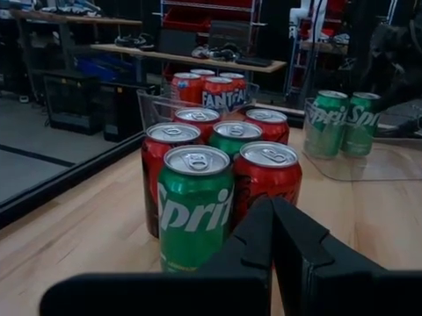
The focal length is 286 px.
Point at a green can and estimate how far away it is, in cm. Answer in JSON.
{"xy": [194, 206], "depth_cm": 22.3}
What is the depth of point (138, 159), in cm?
50.8
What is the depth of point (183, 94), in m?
0.566
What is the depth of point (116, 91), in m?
2.611
